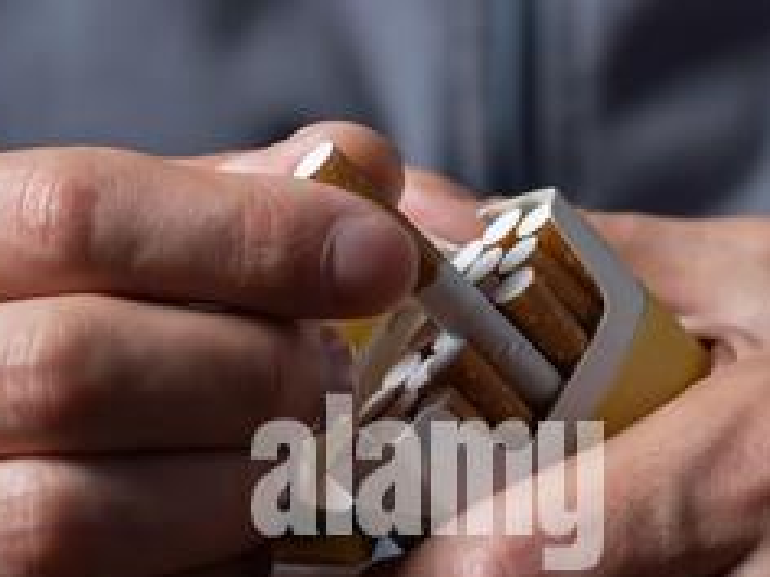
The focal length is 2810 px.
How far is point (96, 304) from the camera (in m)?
0.44
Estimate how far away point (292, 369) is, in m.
0.45
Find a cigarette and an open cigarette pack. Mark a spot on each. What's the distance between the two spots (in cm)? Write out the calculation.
Cigarette: at (448, 288), depth: about 44.8 cm
Open cigarette pack: at (507, 334), depth: about 45.0 cm
Offset in the image plane: about 1.2 cm
Depth offset = 45.0 - 44.8 = 0.2 cm
Total distance = sqrt(offset in the image plane^2 + depth offset^2) = sqrt(1.2^2 + 0.2^2) = 1.2 cm
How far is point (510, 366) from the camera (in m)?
0.45
